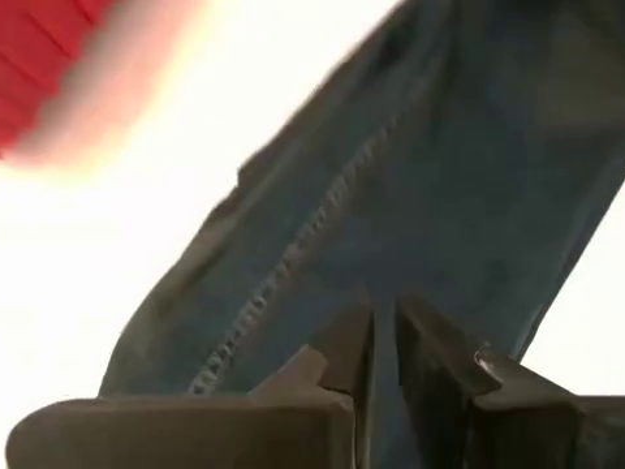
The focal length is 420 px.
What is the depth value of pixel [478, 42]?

Roughly 333 mm from the viewpoint.

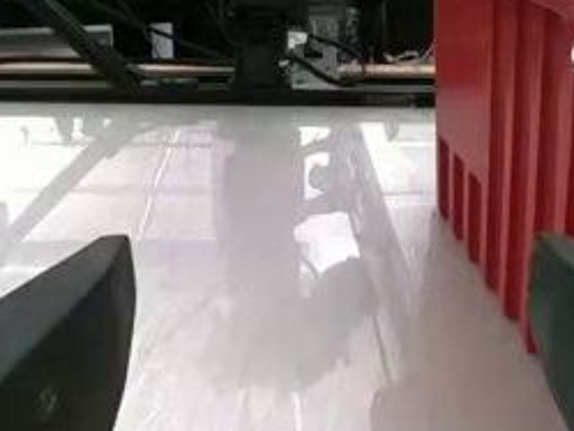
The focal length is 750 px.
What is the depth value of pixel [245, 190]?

Roughly 590 mm from the viewpoint.

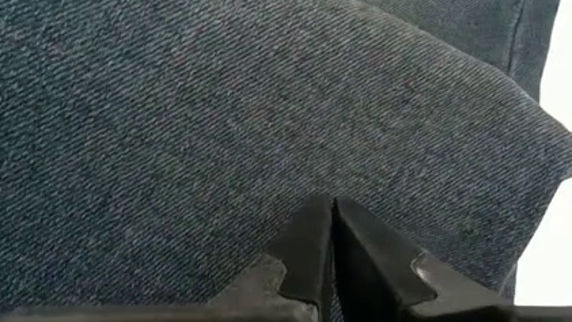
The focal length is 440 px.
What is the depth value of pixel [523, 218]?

Roughly 108 mm from the viewpoint.

